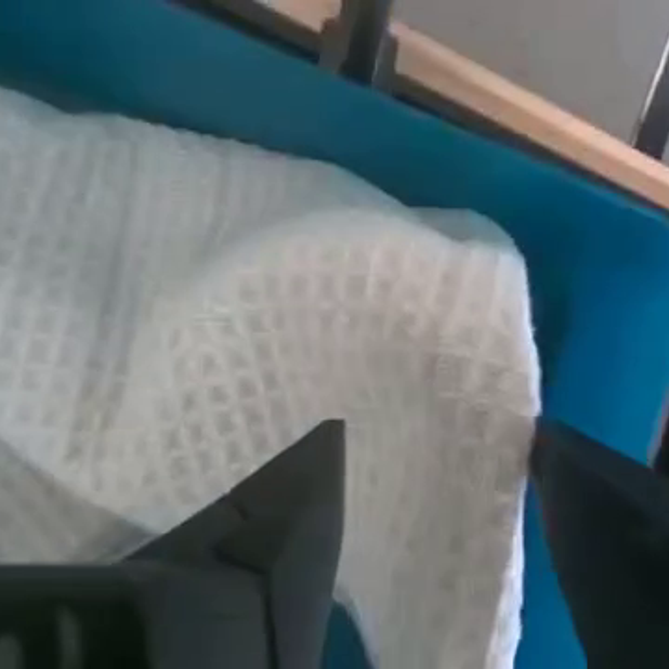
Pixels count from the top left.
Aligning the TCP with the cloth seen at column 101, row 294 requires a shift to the left.
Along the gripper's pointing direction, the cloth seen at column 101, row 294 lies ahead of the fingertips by 5 centimetres.
